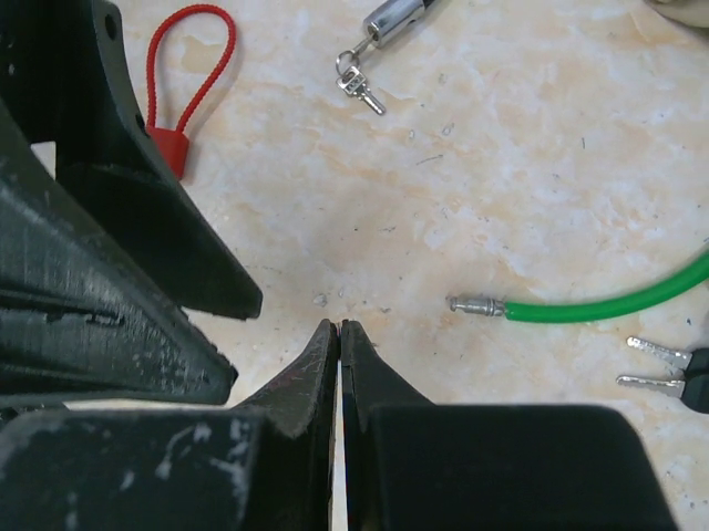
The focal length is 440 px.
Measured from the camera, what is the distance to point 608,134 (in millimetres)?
291

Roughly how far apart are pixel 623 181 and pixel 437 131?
0.420ft

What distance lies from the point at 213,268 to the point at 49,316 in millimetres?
63

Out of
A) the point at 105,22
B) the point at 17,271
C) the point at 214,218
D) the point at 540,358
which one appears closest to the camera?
the point at 17,271

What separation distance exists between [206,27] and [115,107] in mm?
223

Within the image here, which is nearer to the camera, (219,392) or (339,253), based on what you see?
(219,392)

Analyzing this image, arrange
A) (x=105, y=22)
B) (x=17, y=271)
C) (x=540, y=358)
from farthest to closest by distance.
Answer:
(x=540, y=358) → (x=105, y=22) → (x=17, y=271)

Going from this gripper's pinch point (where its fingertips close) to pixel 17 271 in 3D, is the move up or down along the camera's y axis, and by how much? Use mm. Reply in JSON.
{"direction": "up", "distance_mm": 20}

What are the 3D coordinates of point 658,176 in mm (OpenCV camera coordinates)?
(202, -62, 285)

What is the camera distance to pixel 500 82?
0.30 metres

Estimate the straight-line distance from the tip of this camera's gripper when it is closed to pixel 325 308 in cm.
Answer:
13.8

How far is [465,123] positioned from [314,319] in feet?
0.56

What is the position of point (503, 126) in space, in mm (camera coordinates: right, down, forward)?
(102, -98, 296)

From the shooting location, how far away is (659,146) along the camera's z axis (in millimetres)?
288

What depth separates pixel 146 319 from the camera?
109 millimetres

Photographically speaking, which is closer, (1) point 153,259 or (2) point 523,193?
(1) point 153,259

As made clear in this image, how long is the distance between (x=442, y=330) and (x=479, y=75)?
0.588 ft

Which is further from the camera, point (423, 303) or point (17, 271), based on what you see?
point (423, 303)

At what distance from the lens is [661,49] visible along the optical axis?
29.7 centimetres

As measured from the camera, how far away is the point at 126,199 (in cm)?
15.3

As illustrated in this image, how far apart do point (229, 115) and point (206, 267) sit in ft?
0.61

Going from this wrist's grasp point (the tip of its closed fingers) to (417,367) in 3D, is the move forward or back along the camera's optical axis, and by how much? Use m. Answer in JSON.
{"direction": "forward", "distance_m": 0.128}

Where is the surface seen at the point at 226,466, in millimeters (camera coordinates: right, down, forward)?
(-9, 14, 31)

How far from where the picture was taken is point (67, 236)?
97mm

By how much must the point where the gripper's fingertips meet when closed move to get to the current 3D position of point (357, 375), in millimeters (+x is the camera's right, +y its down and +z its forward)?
(4, 3, -55)

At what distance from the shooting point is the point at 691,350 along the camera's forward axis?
0.27 meters

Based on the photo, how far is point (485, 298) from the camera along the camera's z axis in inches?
11.04
